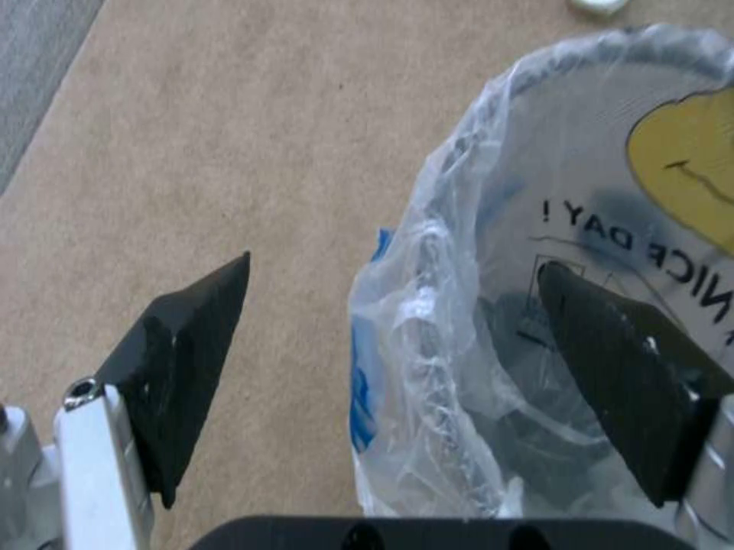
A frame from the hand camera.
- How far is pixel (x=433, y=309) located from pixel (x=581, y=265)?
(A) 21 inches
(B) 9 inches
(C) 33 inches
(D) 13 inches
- B
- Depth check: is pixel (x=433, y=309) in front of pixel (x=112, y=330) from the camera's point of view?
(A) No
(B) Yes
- B
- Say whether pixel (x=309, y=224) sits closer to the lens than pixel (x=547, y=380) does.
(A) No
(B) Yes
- A
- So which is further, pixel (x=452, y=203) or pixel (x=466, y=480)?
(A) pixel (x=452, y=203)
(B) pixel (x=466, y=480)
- A
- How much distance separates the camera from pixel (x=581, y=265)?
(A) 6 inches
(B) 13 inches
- B
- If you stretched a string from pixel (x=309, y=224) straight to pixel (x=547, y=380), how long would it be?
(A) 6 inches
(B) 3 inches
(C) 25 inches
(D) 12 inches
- D
